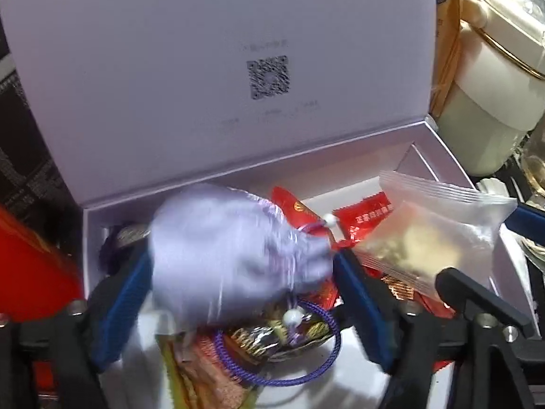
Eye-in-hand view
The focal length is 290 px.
the lilac drawstring pouch breadth:
6.5 centimetres.
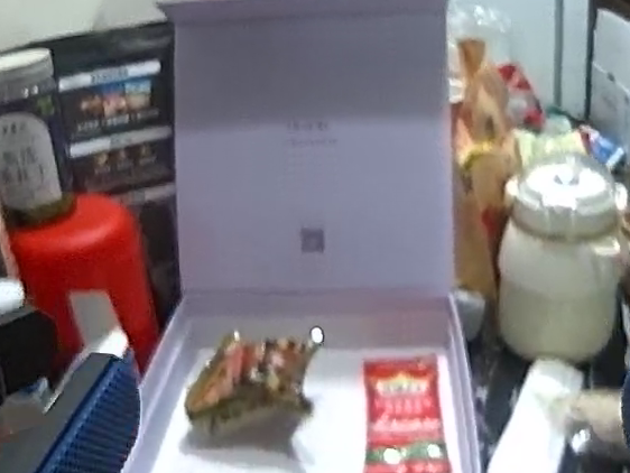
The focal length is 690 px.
the white jar breadth:
9.9 centimetres.
